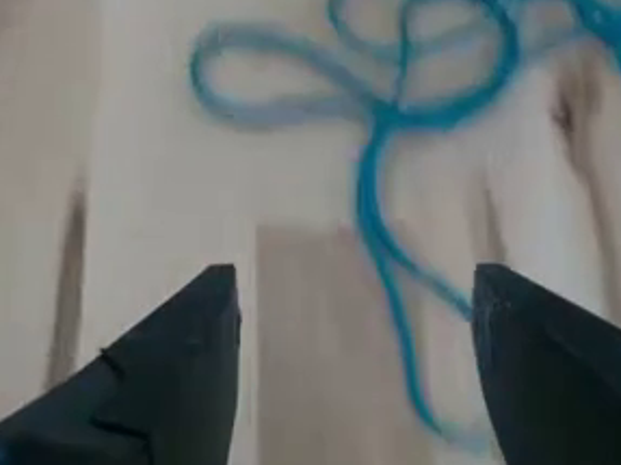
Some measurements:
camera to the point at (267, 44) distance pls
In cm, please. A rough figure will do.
Somewhere near 20cm.
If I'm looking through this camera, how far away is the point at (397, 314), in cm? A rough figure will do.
Roughly 19cm.
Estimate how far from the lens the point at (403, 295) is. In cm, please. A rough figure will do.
Its depth is about 19cm.
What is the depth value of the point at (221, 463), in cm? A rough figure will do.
That's 9cm.
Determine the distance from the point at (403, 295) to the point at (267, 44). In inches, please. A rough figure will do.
Around 3in, point to point.
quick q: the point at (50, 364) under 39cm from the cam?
Yes.
